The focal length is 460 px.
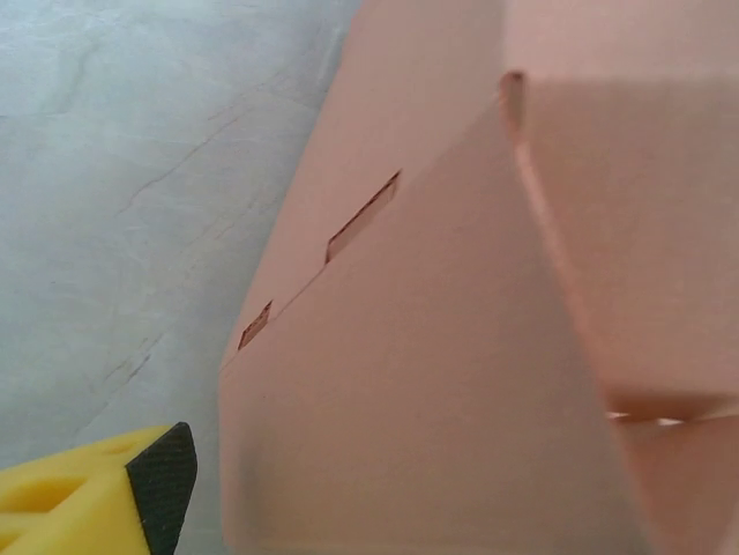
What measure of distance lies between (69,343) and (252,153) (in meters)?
0.094

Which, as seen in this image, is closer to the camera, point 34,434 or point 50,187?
point 34,434

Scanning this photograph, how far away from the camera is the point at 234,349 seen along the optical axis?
13.0cm

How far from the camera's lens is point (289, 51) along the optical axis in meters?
0.213

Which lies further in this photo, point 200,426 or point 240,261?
point 240,261

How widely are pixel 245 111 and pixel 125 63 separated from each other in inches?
2.01

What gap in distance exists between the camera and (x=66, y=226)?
145 mm

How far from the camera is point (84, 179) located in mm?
154

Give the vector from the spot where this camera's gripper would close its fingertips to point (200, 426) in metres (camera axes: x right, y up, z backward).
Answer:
(-0.048, -0.007, -0.037)

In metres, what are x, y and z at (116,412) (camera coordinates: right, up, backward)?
(-0.069, -0.037, -0.126)

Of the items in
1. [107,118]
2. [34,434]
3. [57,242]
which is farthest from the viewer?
[107,118]

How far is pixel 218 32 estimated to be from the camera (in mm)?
205

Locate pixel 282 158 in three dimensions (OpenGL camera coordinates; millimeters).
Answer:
(-32, 48, -182)

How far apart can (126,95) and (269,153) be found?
0.059 metres

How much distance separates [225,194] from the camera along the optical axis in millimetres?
168

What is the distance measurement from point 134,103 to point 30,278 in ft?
0.260

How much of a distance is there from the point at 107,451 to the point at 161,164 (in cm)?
11.8

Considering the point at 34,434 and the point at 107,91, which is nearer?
the point at 34,434

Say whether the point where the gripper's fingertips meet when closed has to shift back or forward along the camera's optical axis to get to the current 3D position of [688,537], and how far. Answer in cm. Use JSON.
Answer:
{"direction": "back", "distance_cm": 3.8}

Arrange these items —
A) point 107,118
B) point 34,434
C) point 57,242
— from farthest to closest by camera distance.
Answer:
point 107,118 → point 57,242 → point 34,434

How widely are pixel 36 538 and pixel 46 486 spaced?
1.8cm

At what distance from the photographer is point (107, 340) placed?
13.3 cm

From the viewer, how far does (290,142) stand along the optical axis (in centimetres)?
18.7

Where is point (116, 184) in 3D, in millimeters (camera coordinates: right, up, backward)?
(-86, 33, -157)

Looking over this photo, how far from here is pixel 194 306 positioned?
0.145m

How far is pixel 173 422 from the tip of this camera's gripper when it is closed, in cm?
6.6
